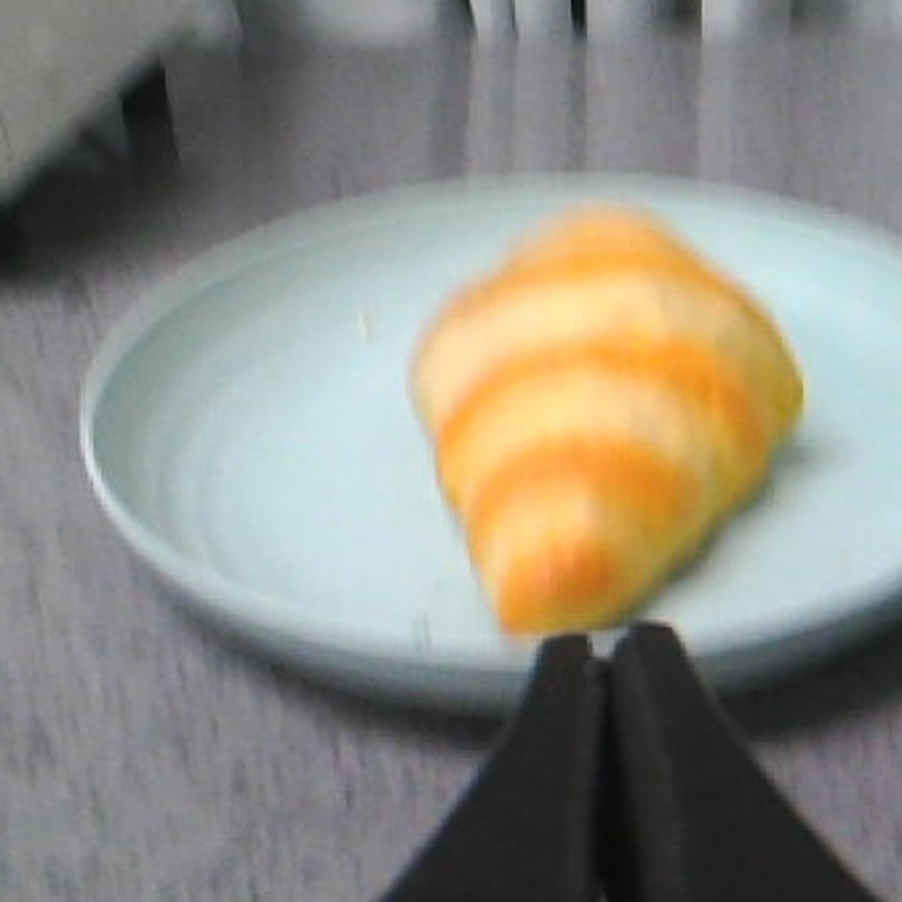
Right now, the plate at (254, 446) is 203 mm from the gripper tips.
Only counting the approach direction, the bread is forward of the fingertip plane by 137 mm.
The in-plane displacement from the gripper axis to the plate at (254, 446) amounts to 82 mm left and 51 mm down.
